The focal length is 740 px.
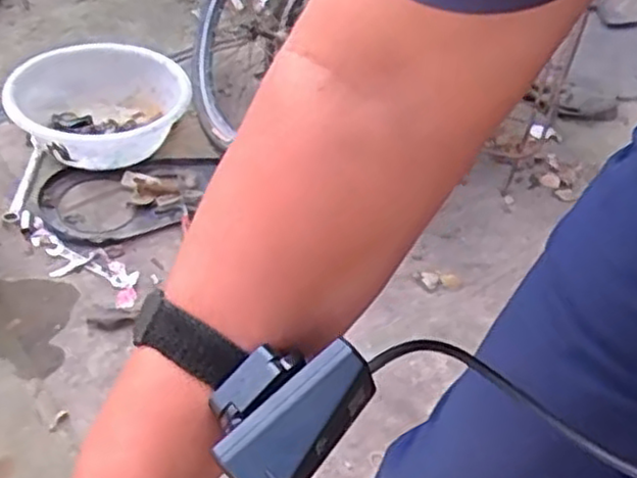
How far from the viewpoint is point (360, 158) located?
0.951 ft

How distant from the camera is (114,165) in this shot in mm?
1331

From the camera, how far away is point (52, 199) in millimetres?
1292

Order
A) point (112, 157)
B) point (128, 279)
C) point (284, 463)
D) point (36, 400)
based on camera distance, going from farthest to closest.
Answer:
point (112, 157)
point (128, 279)
point (36, 400)
point (284, 463)

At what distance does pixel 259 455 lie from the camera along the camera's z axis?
0.27 meters

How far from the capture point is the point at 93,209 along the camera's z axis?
1.31 metres

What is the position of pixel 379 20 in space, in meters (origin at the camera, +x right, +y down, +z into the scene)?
(0.021, -0.078, 0.270)

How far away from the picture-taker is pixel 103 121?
1463 millimetres

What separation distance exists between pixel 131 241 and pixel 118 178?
0.14m

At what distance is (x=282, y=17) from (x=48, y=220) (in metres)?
0.56

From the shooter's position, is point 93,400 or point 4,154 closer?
point 93,400

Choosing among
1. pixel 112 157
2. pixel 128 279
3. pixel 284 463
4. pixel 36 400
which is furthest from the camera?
pixel 112 157

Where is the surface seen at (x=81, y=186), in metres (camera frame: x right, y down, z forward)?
(-0.429, -0.095, 1.313)

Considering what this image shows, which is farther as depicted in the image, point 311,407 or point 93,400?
point 93,400

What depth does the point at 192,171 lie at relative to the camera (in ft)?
4.54

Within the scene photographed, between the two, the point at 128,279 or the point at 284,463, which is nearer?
the point at 284,463

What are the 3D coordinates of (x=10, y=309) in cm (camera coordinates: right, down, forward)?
(-48.6, 11.2, 113.0)

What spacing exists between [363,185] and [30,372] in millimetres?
930

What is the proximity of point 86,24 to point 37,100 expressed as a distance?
0.33 meters

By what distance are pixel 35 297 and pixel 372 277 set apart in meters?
0.96

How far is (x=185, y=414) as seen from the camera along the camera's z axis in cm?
28.9

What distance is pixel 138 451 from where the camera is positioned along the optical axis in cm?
28.4

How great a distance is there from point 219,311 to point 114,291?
0.91 metres
